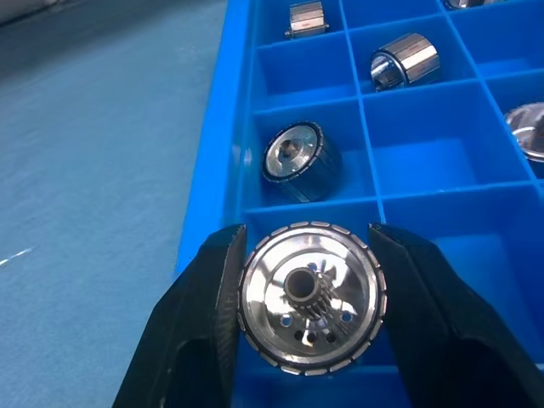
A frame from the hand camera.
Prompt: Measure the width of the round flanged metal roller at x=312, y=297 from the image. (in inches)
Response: 1.5 inches.

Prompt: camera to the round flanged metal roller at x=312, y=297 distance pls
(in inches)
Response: 3.3 inches.

